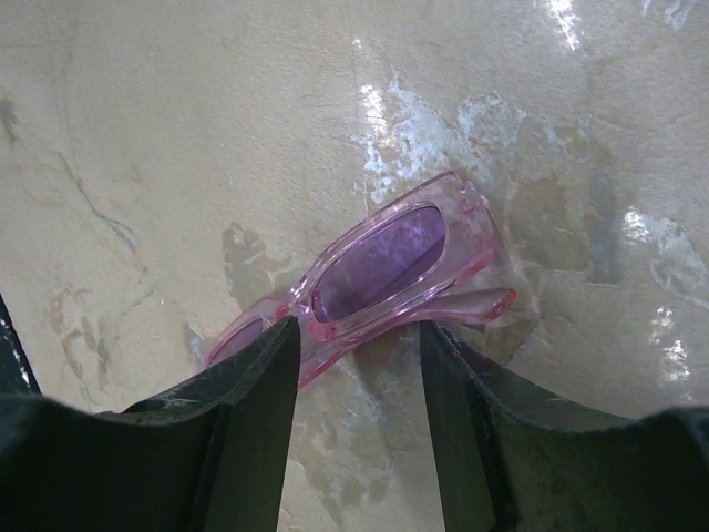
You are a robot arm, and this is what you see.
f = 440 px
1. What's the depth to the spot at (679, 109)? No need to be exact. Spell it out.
four inches
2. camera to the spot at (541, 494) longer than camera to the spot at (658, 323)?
no
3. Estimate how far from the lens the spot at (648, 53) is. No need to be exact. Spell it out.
four inches
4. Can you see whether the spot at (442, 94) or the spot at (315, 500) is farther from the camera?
the spot at (315, 500)
